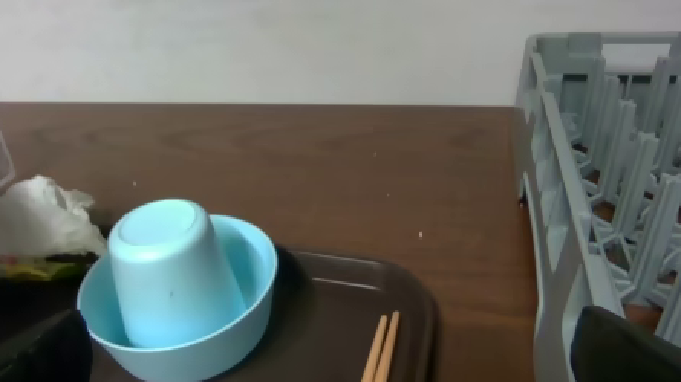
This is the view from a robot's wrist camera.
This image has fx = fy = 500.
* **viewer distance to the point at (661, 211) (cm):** 28.5
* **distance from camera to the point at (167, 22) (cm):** 61.3
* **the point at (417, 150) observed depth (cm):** 52.2
